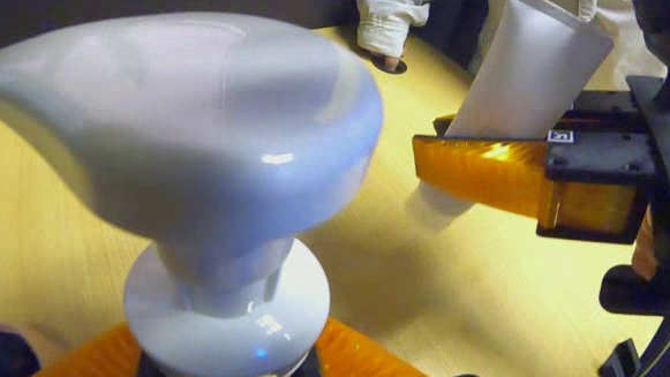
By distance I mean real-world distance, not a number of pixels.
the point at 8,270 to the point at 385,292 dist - 33.9 centimeters
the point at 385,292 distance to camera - 31.3 centimeters
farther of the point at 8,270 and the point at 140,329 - the point at 8,270
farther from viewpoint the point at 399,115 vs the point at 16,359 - the point at 399,115
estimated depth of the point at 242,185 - 4.2 centimeters
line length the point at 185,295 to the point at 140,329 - 2.3 centimeters
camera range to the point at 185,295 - 7.7 centimeters
